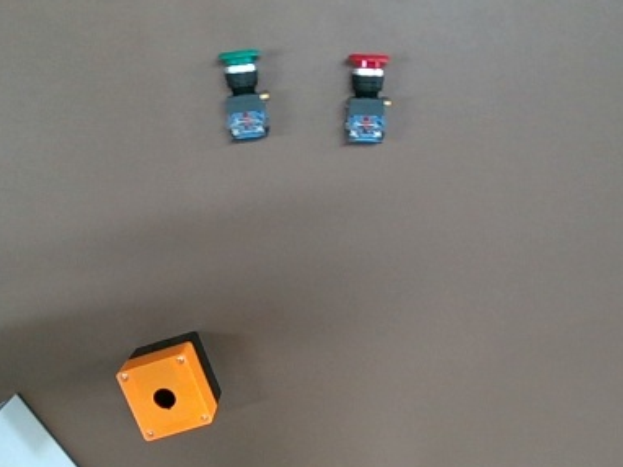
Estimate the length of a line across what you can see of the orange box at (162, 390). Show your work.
Real span ~ 8.7 cm
Endpoints: (129, 404), (212, 371)
Span in pixels = sqrt((212 - 129)**2 + (404 - 371)**2) = 89 px
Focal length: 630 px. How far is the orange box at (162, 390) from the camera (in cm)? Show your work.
Distance = focal length * real span / span in pixels = 630 * 8.7 / 89 = 61.6 cm
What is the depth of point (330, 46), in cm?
58.0
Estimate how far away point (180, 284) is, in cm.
64.5
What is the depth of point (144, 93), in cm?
59.2
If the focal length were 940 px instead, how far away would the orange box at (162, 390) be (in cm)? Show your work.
Distance = focal length * real span / span in pixels = 940 * 8.7 / 89 = 91.9 cm
